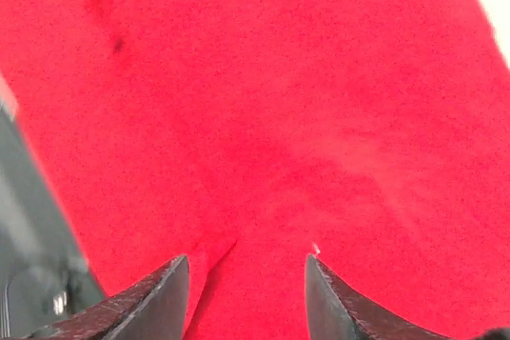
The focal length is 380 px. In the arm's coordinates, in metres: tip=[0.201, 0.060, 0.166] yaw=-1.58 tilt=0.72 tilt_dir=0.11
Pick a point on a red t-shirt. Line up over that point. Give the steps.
Red t-shirt: at (237, 130)
Spot straight below the gripper: (274, 210)
Gap right in the image: about -0.029 m
Gap up in the image: about 0.063 m
Image right, in the arm's axes = (cos(yaw), sin(yaw)) = (cos(-1.58), sin(-1.58)) = (-0.009, -1.000)
Image up, in the arm's axes = (-sin(yaw), cos(yaw)) = (1.000, -0.009)
Move = gap right * image right + gap up * image up = -0.029 * (-0.009, -1.000) + 0.063 * (1.000, -0.009) = (0.063, 0.028) m
New position = tip + move = (0.201, 0.060) + (0.063, 0.028) = (0.264, 0.088) m
Distance to move = sqrt(0.063^2 + 0.028^2) = 0.069 m
Lined up before moving (within 0.02 m)? 0.069 >= 0.02, so no
